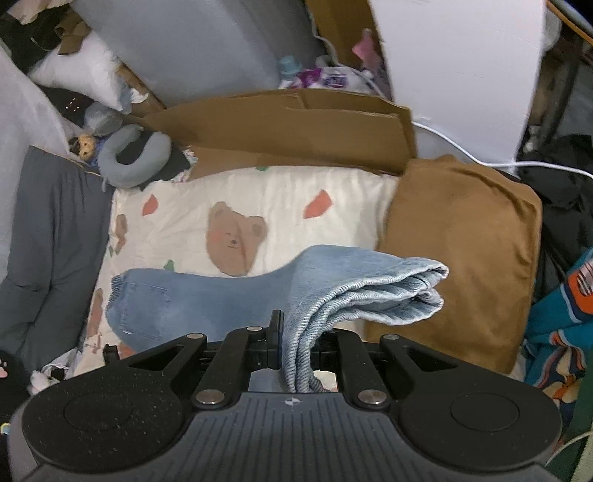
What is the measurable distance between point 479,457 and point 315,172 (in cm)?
64.5

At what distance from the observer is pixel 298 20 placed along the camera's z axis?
0.576 metres

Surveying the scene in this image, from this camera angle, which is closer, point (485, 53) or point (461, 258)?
point (485, 53)

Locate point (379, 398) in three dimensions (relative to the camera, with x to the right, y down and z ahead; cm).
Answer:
(1.9, 3.4, 5.7)

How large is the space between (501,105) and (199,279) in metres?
0.734

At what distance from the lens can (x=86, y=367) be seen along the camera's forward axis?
745 mm

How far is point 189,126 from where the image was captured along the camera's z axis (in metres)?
0.772

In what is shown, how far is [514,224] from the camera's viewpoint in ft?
1.156

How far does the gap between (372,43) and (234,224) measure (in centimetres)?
55.2

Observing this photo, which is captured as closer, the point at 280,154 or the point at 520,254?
the point at 520,254

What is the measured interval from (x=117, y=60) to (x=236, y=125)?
0.491 meters

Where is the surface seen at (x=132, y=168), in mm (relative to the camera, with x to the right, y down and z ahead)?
(-580, -290, 802)

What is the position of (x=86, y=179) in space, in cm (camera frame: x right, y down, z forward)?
(-81.1, -27.7, 79.2)

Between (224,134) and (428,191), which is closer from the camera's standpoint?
(428,191)

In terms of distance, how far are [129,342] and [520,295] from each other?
0.945m

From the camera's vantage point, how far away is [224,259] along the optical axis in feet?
2.149

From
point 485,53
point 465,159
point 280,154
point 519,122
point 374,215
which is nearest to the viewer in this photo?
point 485,53

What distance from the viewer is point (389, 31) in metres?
0.284

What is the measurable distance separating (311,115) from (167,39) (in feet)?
1.493

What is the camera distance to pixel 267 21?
502 mm

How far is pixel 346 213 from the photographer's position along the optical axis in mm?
568

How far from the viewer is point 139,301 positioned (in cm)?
71.5

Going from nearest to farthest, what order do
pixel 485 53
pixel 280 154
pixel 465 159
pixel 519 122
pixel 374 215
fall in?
pixel 485 53 → pixel 519 122 → pixel 465 159 → pixel 374 215 → pixel 280 154
